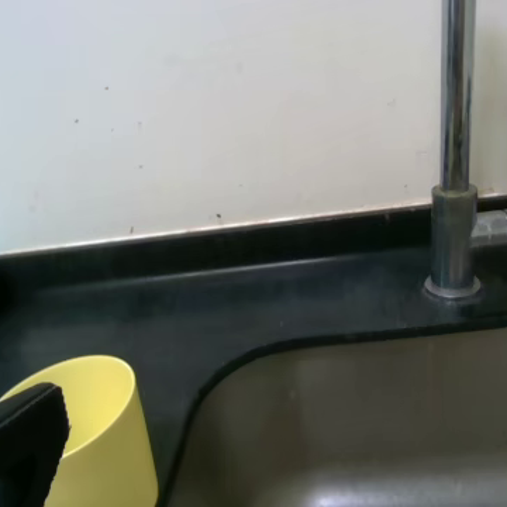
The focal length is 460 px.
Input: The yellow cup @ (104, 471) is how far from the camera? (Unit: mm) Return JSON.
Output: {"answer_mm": 213}
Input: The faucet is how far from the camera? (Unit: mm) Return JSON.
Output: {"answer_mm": 388}
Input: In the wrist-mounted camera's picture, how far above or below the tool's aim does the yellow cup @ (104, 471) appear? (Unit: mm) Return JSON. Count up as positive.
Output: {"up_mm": -112}
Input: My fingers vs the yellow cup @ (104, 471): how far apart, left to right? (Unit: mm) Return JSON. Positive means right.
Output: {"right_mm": -87}
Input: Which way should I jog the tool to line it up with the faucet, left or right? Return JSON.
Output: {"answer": "right"}
